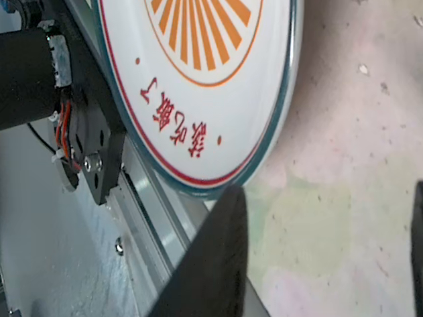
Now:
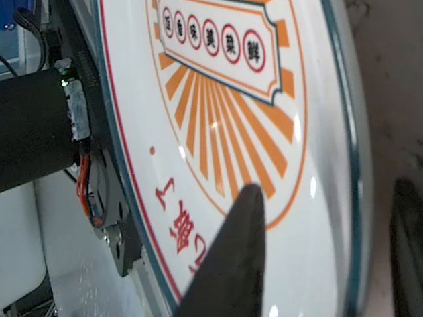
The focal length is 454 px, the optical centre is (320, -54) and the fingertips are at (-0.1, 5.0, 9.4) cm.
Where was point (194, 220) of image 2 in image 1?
[174, 102]
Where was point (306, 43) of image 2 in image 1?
out of view
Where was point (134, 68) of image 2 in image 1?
out of view
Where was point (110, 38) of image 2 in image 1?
out of view
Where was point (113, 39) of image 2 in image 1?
out of view
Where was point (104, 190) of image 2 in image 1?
[83, 131]
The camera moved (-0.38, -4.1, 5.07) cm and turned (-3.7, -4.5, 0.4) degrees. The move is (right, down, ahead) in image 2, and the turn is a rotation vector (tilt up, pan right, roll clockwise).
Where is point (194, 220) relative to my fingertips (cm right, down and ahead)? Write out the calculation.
In image 1: (174, 102)
Lens distortion: small
Without the rotation = (174, 102) rotated by (3.7, 4.5, -0.4) degrees = (216, 68)
Parallax in y = 68 - 220 = -152 px
Pixels from centre = 68 - (-54) = 122 px
Depth = (focal length * move down - pixels from centre * move ahead) / parallax = (454 * (-4.1) - 122 * 5.07) / (-152) = (-1861.4 - 618.54) / (-152) = -2479.94 / (-152) = 16.3 cm
Right of the camera: about -4.5 cm
Down from the camera: about 9.2 cm
Offset = (right, down, depth) - fingertips = (-4.5, 9.2, 16.3) - (-0.1, 5.0, 9.4) = (-4.4, 4.2, 6.9) cm
Would closing now pinch that exact spot? no
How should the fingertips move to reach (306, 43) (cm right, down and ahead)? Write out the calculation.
In image 1: out of view, so can't triangulate
Depth by eye: about 10.7 cm
Right of the camera: about -0.3 cm
Down from the camera: about 2.1 cm
Offset = (right, down, depth) - fingertips = (-0.3, 2.1, 10.7) - (-0.1, 5.0, 9.4) = (-0.2, -2.9, 1.3) cm
Would closing now pinch that exact spot? no
